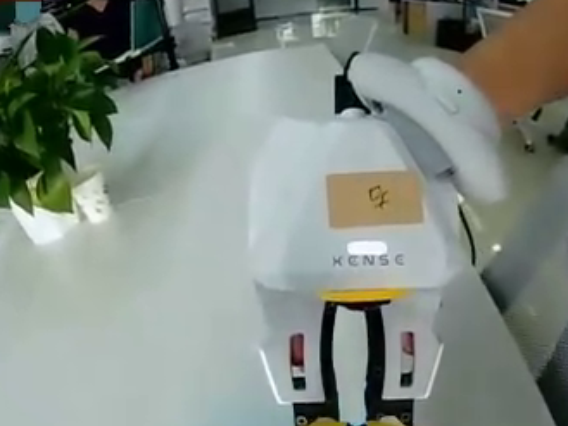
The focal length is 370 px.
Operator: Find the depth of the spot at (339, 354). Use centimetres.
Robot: around 30.2 centimetres
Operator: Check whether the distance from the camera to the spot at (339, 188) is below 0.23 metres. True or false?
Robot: true
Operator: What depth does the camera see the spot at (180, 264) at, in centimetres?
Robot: around 44.0 centimetres
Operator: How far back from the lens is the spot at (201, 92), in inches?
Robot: around 43.4 inches
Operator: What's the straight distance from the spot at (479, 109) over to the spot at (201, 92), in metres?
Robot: around 1.118 metres
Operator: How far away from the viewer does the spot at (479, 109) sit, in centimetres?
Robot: around 9.2 centimetres
